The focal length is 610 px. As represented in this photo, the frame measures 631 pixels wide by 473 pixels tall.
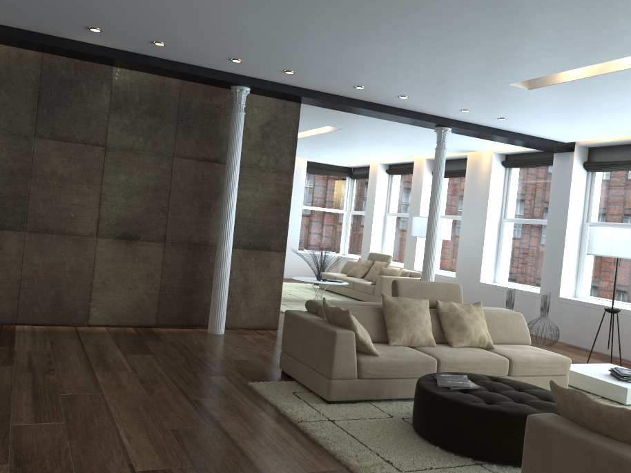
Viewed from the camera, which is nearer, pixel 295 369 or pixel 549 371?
pixel 295 369

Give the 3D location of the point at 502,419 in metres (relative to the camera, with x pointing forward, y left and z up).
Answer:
(3.76, -1.15, -1.12)

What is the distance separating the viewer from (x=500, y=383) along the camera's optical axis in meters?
4.50

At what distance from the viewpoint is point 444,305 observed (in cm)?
585

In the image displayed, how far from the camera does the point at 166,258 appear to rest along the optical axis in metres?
7.14

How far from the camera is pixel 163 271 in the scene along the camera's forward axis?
714 centimetres

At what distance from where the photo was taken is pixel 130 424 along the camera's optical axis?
3890 millimetres

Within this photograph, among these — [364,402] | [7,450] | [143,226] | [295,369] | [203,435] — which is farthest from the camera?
[143,226]

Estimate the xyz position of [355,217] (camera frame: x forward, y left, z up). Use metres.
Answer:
(15.84, -1.05, 0.50)

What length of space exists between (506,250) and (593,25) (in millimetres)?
6880

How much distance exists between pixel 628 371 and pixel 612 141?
4.01m

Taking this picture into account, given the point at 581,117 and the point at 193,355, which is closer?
the point at 193,355

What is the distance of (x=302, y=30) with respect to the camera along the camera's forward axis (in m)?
5.14

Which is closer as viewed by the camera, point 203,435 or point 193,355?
point 203,435

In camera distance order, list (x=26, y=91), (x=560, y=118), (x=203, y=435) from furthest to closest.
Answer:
1. (x=560, y=118)
2. (x=26, y=91)
3. (x=203, y=435)

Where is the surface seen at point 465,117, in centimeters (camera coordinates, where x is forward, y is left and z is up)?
(808, -199, 157)

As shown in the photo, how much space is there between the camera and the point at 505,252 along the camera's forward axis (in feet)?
35.8

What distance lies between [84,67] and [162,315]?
2.91 m

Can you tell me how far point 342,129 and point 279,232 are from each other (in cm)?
301

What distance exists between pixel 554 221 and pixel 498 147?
63.3 inches

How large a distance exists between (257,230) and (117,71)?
2447 mm

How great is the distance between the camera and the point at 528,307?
9853 mm

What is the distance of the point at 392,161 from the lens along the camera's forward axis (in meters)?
13.9
